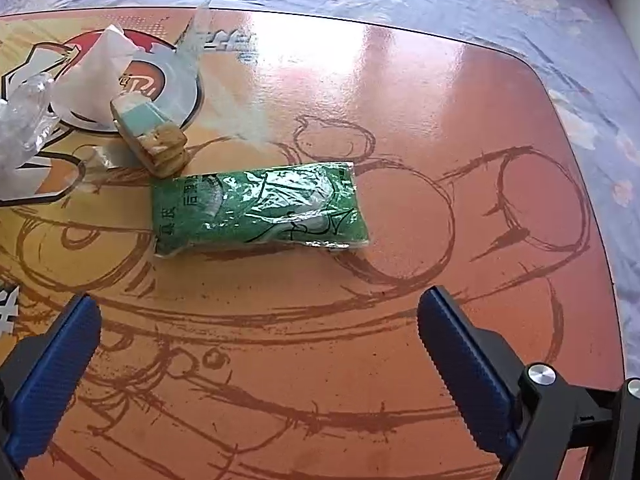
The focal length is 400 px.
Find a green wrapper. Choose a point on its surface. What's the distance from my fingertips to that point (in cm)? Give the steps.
Where the fingertips would meet: pixel (265, 292), depth ≈ 12.9 cm
Green wrapper: pixel (300, 203), depth ≈ 16.1 cm
Ahead = object depth − fingertip depth = 16.1 − 12.9 = 3.2 cm
Right of the fingertips ≈ 1.4 cm
Down from the fingertips ≈ -2.8 cm
Total distance = √(ahead² + right² + down²) = √(3.2² + 1.4² + (-2.8)²) = 4.5 cm
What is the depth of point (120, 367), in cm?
12.9
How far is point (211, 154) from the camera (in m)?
0.194
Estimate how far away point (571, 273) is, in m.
0.145
